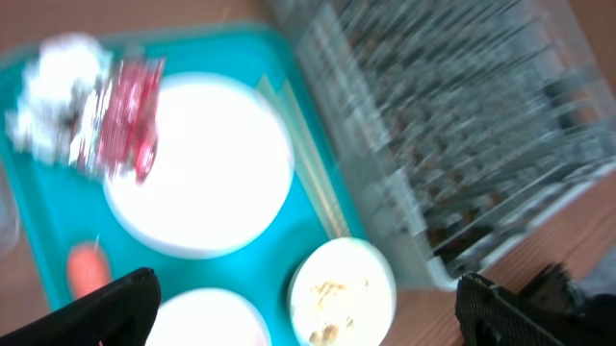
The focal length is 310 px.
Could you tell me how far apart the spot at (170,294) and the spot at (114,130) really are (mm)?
163 millimeters
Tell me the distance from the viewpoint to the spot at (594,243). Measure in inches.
22.9 inches
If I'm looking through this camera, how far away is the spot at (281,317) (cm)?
33.7 centimeters
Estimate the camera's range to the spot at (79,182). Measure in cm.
29.4 centimeters
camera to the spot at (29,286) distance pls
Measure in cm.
26.4 centimeters
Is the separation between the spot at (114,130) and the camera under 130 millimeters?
no
